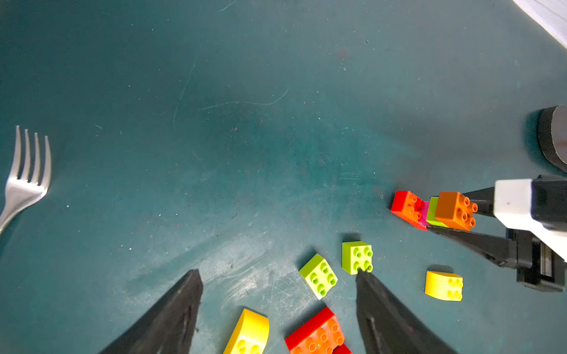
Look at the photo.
Q1. The lime green brick seen at (319, 277): still ahead of the fingertips after they advance 4 cm in the direction they face?
A1. Yes.

Q2. How far left/right must the TCP travel to sit in line with the lime green brick seen at (319, 277)?
A2. 4.6 cm right.

